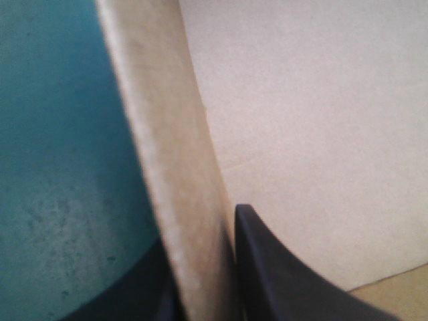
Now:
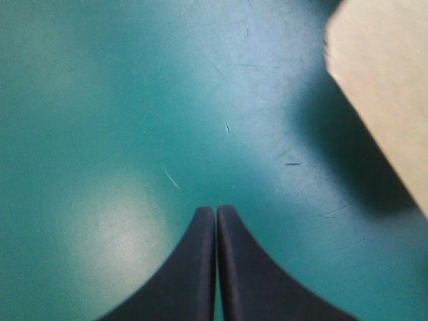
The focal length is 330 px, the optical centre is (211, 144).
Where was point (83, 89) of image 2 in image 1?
out of view
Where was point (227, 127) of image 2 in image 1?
out of view
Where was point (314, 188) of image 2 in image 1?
out of view
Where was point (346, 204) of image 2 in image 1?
out of view
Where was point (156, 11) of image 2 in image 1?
out of view
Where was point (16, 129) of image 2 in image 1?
out of view
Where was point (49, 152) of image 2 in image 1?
out of view
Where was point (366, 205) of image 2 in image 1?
out of view
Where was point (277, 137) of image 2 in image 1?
out of view
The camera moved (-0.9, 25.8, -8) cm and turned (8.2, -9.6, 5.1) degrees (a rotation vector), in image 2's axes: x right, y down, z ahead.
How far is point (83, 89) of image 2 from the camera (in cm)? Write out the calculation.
Same point in image 1: out of view, so can't triangulate
Depth ≈ 25.5 cm
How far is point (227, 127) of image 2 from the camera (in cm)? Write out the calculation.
Same point in image 1: out of view, so can't triangulate
Depth ≈ 24.1 cm
